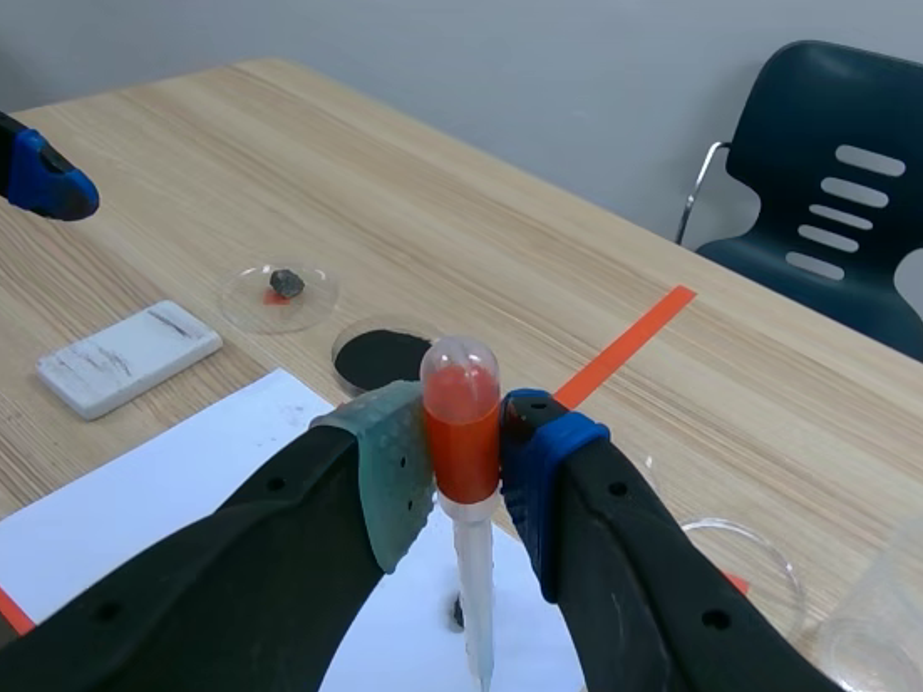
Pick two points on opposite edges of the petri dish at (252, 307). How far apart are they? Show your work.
Real size ≈ 9.1 cm
Edge pixels: (220, 296), (337, 296)
Apparent size = 337 - 220 = 117 px
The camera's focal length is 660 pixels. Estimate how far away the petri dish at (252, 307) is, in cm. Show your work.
Distance from the camera = focal length * real size / apparent size = 660 * 9.1 / 117 = 51.3 cm
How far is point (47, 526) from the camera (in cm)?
36.4
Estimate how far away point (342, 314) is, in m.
0.53
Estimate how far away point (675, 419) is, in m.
0.49
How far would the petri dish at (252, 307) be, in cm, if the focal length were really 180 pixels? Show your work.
Distance from the camera = focal length * real size / apparent size = 180 * 9.1 / 117 = 14.0 cm
